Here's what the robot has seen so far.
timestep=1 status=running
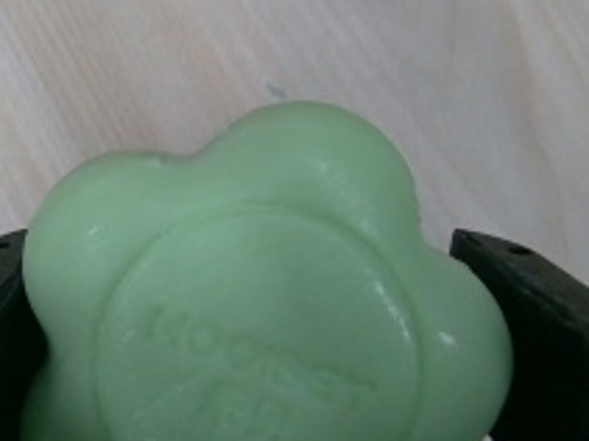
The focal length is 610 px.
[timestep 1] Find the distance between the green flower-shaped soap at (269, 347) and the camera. 6.6 cm
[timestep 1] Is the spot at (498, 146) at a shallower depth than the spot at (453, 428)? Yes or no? no
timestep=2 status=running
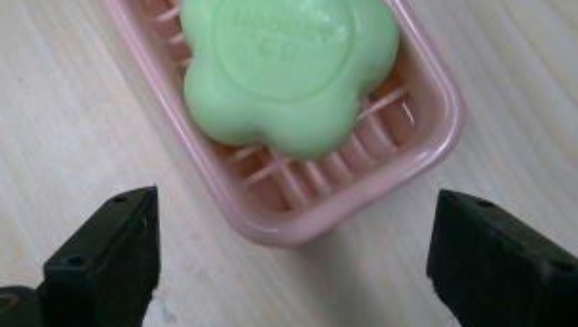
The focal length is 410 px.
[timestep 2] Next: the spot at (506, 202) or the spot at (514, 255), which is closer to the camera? the spot at (514, 255)
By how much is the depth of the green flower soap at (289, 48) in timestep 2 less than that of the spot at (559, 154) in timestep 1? 5.3 cm
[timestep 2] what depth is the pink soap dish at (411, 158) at 13.2 cm
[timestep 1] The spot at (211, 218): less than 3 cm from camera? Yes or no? no
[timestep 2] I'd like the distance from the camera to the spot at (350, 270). 16.1 cm
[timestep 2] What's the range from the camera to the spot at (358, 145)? 14.9 cm
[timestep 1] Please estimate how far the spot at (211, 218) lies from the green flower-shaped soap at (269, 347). 1.5 cm
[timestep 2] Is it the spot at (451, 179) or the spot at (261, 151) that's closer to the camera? the spot at (261, 151)
